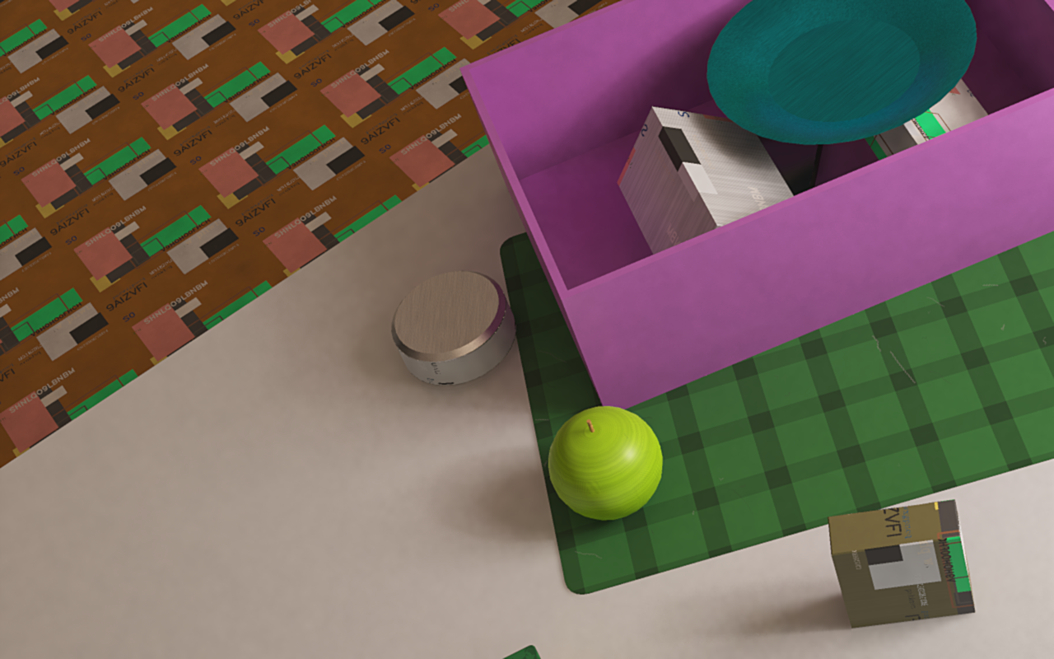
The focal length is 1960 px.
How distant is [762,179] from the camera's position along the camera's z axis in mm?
1341

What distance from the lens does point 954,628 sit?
1151 millimetres

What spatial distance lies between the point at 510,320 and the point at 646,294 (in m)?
0.155

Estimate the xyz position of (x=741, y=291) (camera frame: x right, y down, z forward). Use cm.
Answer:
(14.0, -2.5, 128.4)

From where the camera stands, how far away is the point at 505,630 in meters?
1.238

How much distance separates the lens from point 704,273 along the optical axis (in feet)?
4.145

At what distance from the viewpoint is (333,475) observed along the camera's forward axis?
1.364 meters

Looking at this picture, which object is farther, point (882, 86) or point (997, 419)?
point (882, 86)

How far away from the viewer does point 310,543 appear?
4.361 feet

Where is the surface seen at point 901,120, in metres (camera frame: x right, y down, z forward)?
(0.246, -0.137, 1.292)

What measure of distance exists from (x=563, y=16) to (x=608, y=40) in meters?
1.299

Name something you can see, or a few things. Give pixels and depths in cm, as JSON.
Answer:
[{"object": "plate", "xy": [837, 65], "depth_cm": 137.0}, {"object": "can", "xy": [454, 328], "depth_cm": 137.4}]

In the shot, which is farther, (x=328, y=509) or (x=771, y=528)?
(x=328, y=509)

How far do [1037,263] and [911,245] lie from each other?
89mm

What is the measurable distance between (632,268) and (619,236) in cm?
19.3

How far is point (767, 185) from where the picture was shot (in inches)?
52.61

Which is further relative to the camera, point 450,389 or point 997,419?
point 450,389

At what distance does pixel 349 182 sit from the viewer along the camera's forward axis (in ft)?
8.569
